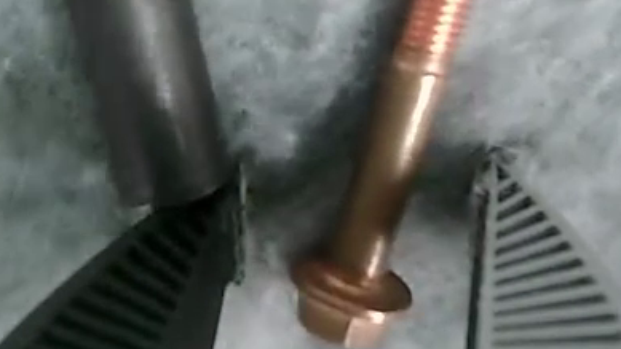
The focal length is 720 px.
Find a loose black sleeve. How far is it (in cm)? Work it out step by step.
Position in the image: (149, 85)
Endpoints: (95, 103), (210, 75)
Size in pixels = sqrt((210 - 95)^2 + (103 - 75)^2) = 118 px
Real size: about 1.8 cm
Depth = focal length * real size / size in pixels = 720 * 1.8 / 118 = 11.0 cm
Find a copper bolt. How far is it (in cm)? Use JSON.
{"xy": [412, 101], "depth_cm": 11.1}
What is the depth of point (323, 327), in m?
0.118
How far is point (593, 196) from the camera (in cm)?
12.1
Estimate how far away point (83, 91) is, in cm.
11.8
